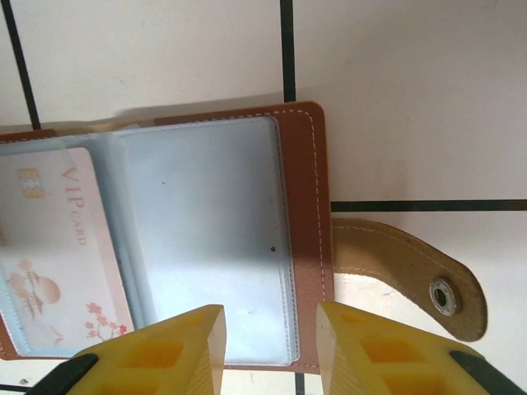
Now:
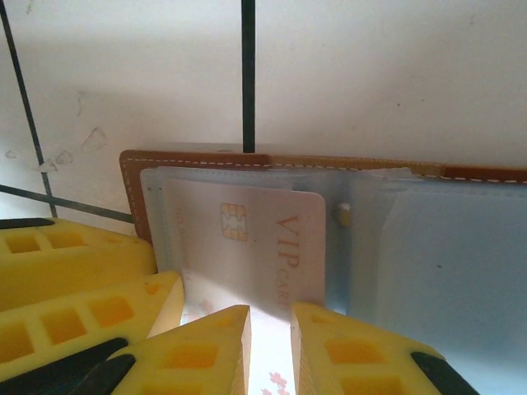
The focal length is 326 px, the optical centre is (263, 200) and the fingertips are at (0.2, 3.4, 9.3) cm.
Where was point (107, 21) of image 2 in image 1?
out of view
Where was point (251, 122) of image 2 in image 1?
[33, 106]
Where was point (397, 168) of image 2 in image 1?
[131, 124]
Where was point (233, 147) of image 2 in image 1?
[24, 127]
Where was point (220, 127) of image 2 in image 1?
[12, 111]
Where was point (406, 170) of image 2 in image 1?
[136, 125]
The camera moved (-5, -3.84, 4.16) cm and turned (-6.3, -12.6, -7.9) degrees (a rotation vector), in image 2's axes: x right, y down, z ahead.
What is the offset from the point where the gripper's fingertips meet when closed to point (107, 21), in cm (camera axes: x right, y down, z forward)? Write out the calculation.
In image 1: out of view, so can't triangulate
Depth ≈ 10.1 cm
Right of the camera = (x − centre x) × depth ÷ focal length = (107 − 263) × 10.1 ÷ 326 = -4.8 cm
Down from the camera = (y − centre y) × depth ÷ focal length = (21 − 200) × 10.1 ÷ 326 = -5.5 cm
Offset = (right, down, depth) − fingertips = (-4.8, -5.5, 10.1) − (0.2, 3.4, 9.3) = (-5.0, -8.9, 0.8) cm
If I closed now, would that point be between the fingertips? no
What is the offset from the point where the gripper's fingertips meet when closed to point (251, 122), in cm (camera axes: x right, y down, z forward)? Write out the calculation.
In image 1: (33, 106)
Lens distortion: small
Without the rotation = (33, 106) rotated by (6.3, 12.6, 7.9) degrees = (136, 55)
Disparity in x = 136 − 251 = -115 px
Pixels from centre = 136 − 263 = -127 px
Depth = (focal length × move right − pixels from centre × move ahead) ÷ disparity = (326 × (-5) − (-127) × 4.16) ÷ (-115) = (-1630 − (-528.32)) ÷ (-115) = -1101.68 ÷ (-115) = 9.6 cm
Right of the camera = (x − centre x) × depth ÷ focal length = (251 − 263) × 9.6 ÷ 326 = -0.4 cm
Down from the camera = (y − centre y) × depth ÷ focal length = (122 − 200) × 9.6 ÷ 326 = -2.3 cm
Offset = (right, down, depth) − fingertips = (-0.4, -2.3, 9.6) − (0.2, 3.4, 9.3) = (-0.6, -5.7, 0.3) cm
If I closed now, would that point be between the fingertips? no
